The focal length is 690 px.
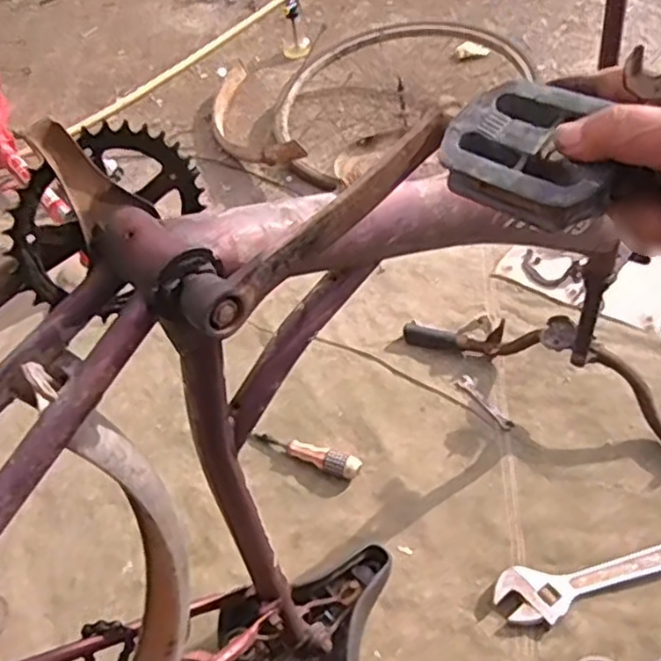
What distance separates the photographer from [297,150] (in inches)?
58.29

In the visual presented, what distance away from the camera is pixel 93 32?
207.1cm

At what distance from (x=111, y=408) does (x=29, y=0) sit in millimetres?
1886

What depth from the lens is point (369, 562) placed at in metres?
0.83

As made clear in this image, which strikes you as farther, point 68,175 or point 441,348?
point 441,348

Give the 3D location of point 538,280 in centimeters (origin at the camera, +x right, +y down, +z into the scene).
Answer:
(37.1, -8.9, 122.8)

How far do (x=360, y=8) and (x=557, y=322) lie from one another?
5.094 feet

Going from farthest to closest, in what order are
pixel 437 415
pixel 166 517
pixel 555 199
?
1. pixel 437 415
2. pixel 166 517
3. pixel 555 199

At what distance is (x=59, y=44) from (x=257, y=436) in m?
1.54

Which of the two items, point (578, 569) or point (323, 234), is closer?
point (323, 234)

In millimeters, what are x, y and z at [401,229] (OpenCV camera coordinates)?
(51, -73, 501)

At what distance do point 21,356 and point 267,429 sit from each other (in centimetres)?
67.6

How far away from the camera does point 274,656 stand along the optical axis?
80.9 cm

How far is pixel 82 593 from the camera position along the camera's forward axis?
908mm

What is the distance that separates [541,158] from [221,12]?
6.900ft

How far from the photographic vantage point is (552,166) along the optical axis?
33.3cm

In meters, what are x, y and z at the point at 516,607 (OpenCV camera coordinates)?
(0.228, 0.340, 0.844)

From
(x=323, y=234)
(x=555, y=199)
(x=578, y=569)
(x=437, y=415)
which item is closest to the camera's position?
(x=555, y=199)

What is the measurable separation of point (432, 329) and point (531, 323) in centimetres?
19.0

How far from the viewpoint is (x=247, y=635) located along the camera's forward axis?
0.62 meters

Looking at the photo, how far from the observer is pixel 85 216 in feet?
1.28

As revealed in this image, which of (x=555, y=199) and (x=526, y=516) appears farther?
(x=526, y=516)

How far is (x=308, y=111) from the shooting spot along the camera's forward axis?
1.74 m
